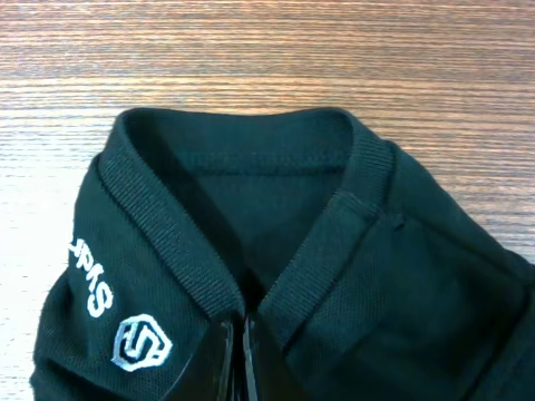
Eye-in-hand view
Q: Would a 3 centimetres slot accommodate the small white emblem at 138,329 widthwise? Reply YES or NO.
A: YES.
